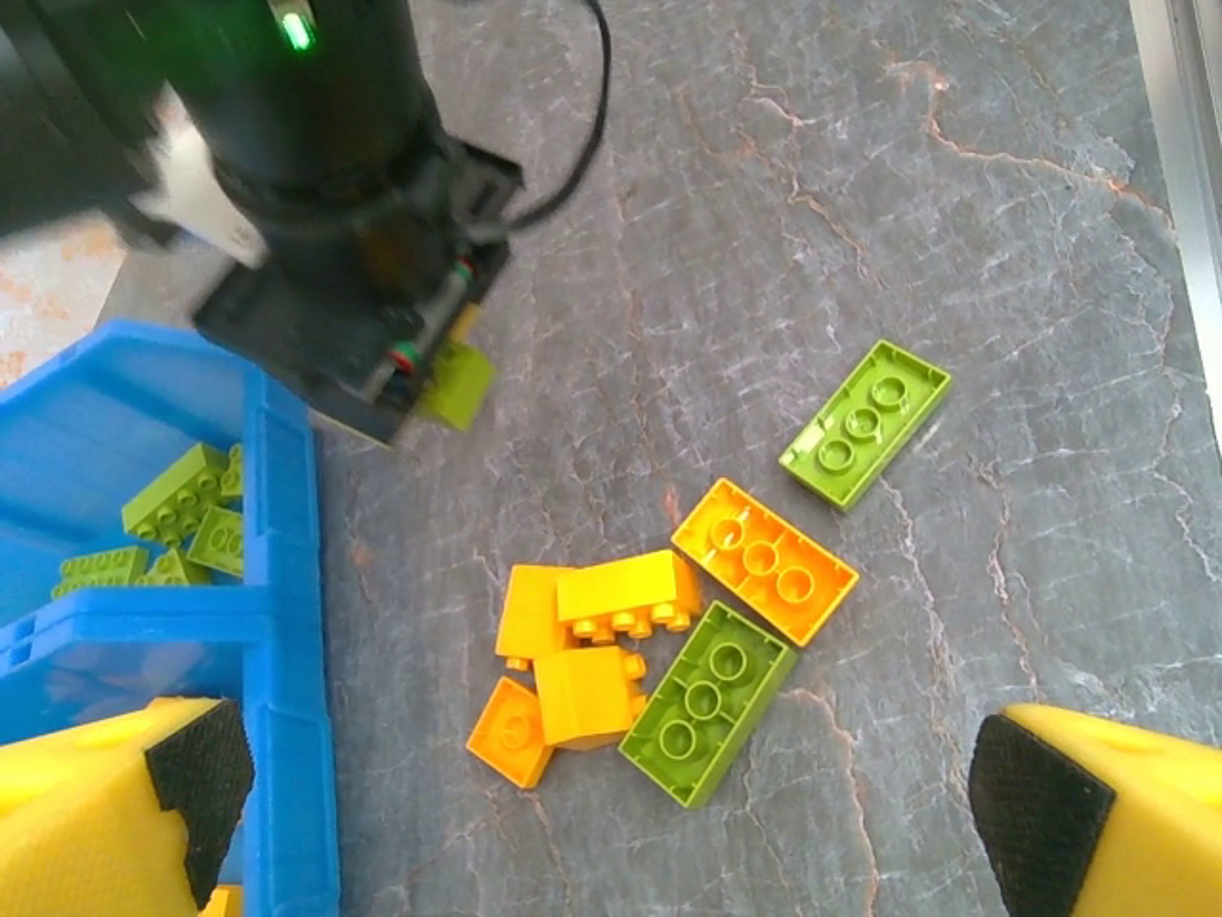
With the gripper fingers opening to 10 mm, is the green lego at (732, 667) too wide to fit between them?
Yep.
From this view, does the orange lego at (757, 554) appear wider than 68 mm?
Nope.
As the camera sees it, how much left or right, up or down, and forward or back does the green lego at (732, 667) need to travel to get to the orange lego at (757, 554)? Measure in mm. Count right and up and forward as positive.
9, 41, 2
